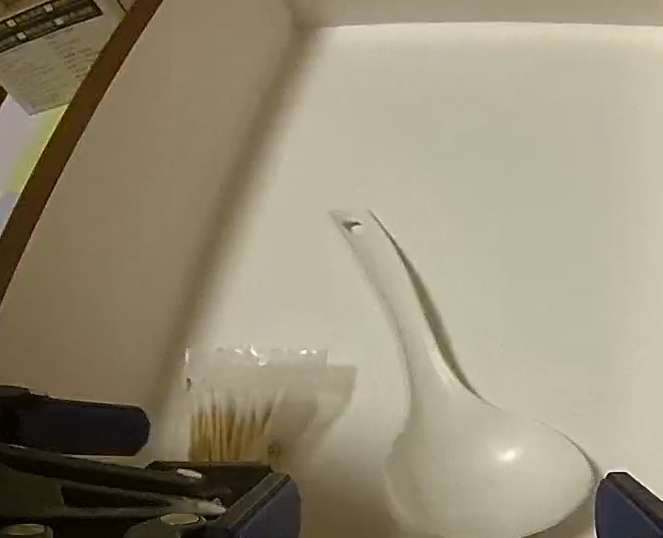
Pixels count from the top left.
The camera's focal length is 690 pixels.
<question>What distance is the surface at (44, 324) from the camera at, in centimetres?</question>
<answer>26.4 cm.</answer>
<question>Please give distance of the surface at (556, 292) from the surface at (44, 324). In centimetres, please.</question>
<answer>20.7 cm.</answer>
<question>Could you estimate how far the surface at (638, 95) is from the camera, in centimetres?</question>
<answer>31.2 cm.</answer>
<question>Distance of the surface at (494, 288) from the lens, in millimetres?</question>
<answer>290 mm.</answer>
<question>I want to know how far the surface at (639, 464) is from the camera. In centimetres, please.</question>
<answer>23.2 cm.</answer>
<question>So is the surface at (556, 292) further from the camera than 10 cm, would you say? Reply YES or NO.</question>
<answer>YES.</answer>
